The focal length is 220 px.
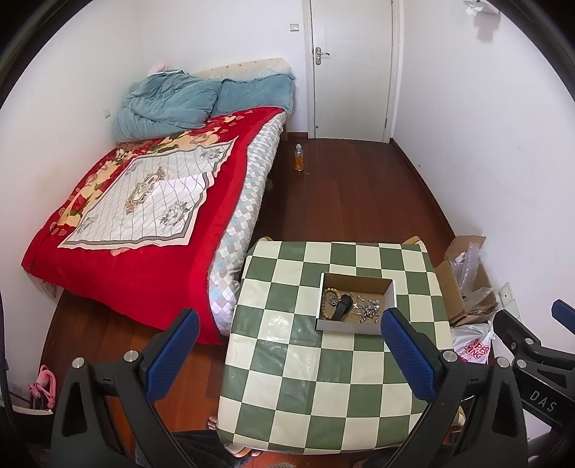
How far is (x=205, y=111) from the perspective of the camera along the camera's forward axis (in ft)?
4.786

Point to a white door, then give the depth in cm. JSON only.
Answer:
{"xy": [350, 68], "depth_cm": 153.3}

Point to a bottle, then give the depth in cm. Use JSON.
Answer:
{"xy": [299, 158], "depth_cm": 164.1}

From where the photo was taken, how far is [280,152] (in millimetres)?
1966

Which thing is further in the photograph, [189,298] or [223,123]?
[223,123]

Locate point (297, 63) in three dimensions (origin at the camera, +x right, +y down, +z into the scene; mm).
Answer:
(69, -1686, 1544)

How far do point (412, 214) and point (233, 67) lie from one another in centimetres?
198.8

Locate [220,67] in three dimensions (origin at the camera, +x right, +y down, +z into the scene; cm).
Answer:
(-65.3, -167.3, 151.0)

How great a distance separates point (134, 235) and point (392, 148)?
2.359 m

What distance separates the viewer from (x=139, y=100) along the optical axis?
126.5 cm

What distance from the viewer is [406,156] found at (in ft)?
5.742

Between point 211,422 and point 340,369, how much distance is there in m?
0.628

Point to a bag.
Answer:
[474,346]

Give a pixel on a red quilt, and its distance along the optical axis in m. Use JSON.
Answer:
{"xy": [206, 231], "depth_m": 0.631}

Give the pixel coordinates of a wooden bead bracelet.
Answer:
(329, 301)

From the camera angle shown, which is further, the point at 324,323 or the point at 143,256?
the point at 143,256

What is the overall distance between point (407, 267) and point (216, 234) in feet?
1.861

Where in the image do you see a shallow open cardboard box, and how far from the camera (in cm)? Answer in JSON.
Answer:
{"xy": [356, 326], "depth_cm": 42.3}

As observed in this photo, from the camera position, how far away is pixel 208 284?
1.771 ft

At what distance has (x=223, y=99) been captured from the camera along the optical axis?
1565 millimetres

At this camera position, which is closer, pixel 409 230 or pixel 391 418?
pixel 391 418

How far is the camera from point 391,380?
378 millimetres

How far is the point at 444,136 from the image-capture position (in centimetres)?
108.0
